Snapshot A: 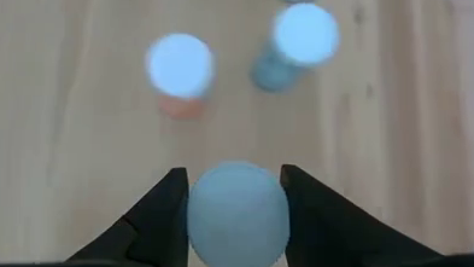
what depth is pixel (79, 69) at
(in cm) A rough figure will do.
About 21 centimeters

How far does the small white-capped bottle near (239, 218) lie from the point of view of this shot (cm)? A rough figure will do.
About 9 centimeters

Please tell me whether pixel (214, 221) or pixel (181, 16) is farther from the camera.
Pixel (181, 16)

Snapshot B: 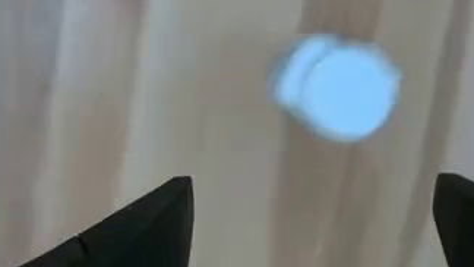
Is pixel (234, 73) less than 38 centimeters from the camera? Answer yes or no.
Yes

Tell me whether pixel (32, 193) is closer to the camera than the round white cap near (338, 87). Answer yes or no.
No

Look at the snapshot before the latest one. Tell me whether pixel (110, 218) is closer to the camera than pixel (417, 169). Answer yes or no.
Yes

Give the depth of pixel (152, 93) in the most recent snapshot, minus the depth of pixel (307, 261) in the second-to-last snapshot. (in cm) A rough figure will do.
20 centimeters

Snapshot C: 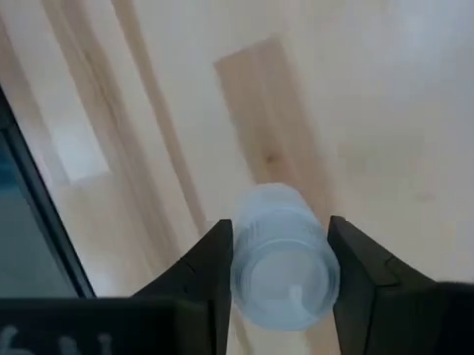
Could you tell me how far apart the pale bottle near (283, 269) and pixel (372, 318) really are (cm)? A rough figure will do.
About 3 centimeters

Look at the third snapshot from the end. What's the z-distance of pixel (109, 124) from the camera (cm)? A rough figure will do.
About 21 centimeters

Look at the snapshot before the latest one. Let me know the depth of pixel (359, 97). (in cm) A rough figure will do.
About 20 centimeters

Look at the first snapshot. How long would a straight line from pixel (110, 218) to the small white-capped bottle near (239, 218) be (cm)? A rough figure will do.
About 13 centimeters

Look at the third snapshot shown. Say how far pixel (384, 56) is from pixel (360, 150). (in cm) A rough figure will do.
About 5 centimeters

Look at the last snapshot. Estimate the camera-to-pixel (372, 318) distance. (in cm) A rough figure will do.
About 6 centimeters

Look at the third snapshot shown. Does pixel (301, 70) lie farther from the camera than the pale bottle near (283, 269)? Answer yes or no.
Yes

